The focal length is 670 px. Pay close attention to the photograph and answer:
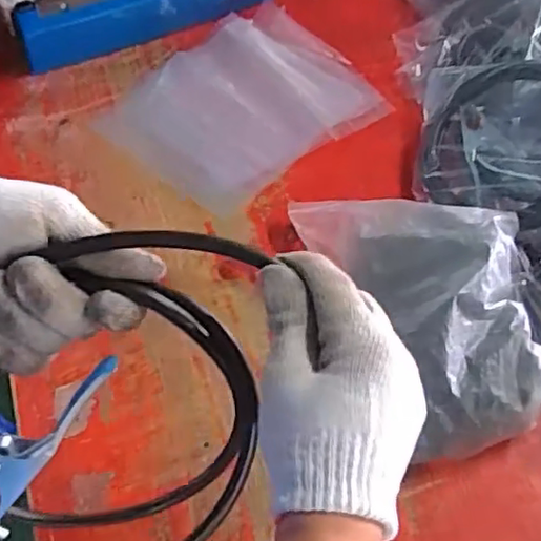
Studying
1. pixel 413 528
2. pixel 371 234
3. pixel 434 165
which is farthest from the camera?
pixel 434 165

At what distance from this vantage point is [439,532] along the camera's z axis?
0.65 m

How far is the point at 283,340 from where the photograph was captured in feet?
1.15

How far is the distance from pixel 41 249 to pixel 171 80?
69.4 cm

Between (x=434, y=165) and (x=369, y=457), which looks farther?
(x=434, y=165)

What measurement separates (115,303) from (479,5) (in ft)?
2.75

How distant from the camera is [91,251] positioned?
37.4cm

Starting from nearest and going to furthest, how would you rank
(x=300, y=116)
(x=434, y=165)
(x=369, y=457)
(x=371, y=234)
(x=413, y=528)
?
(x=369, y=457), (x=413, y=528), (x=371, y=234), (x=434, y=165), (x=300, y=116)

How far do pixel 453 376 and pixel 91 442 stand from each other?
37.8 cm

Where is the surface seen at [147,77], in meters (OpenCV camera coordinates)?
(-0.183, -0.288, 1.018)

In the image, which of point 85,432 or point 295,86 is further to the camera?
point 295,86

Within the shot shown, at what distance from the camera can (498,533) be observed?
0.65 m

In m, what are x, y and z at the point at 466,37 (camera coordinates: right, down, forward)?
(0.287, -0.340, 0.968)

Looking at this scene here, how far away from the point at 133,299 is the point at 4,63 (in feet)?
2.68

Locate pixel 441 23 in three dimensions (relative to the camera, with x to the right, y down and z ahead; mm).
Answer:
(262, -376, 1016)

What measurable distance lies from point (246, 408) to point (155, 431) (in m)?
0.33

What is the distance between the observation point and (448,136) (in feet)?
2.88

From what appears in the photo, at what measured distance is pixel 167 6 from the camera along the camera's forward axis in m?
1.05

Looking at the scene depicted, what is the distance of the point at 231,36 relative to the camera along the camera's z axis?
103.9 centimetres

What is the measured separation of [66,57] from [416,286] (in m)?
0.66

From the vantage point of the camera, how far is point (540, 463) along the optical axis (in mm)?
685

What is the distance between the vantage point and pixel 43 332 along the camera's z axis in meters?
0.37

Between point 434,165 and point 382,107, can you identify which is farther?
point 382,107
